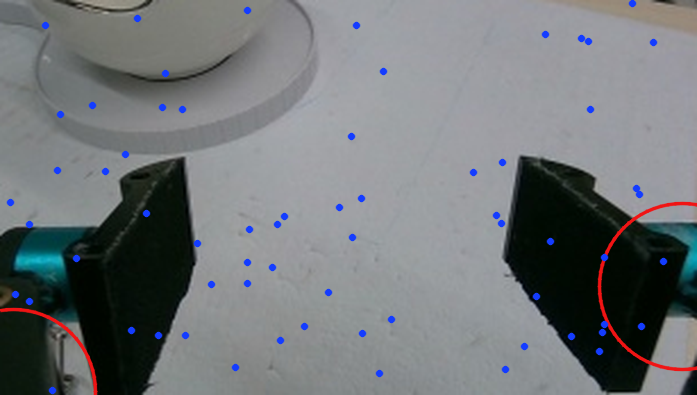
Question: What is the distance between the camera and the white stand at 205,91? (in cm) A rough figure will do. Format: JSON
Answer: {"result_cm": 26}

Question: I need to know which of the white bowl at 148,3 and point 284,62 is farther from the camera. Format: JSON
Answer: {"result": "point 284,62"}

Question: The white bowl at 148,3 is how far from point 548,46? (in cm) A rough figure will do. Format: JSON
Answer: {"result_cm": 24}

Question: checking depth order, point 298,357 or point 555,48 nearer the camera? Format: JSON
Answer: {"result": "point 298,357"}

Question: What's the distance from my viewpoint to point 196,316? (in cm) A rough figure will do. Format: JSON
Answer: {"result_cm": 19}

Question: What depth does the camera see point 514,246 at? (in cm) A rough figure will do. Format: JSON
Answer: {"result_cm": 12}

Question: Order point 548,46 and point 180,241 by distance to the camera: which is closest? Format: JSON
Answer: {"result": "point 180,241"}

